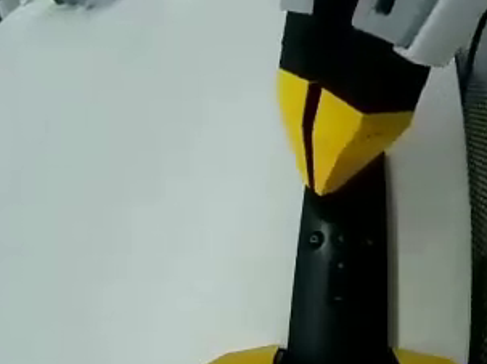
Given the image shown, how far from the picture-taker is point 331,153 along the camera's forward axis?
115 millimetres

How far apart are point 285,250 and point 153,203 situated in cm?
8.1

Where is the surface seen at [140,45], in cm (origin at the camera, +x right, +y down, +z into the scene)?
(-10.9, -13.1, 31.0)

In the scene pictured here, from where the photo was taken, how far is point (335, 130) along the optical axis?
110 mm

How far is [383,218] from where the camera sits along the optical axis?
0.462 feet

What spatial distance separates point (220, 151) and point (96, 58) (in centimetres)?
22.4

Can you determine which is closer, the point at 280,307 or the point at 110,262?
the point at 280,307

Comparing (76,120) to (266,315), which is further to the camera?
(76,120)

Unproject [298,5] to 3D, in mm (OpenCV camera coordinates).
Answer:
(17, -64, 111)

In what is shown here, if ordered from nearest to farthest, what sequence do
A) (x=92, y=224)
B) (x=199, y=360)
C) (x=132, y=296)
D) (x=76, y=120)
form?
(x=199, y=360)
(x=132, y=296)
(x=92, y=224)
(x=76, y=120)

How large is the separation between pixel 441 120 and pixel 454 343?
129 mm

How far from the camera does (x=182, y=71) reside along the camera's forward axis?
260mm

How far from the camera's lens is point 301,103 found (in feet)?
0.403

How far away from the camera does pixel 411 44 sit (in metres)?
0.075

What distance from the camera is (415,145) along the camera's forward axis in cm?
16.7

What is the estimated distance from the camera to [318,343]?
110mm

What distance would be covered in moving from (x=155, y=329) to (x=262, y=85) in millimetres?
164
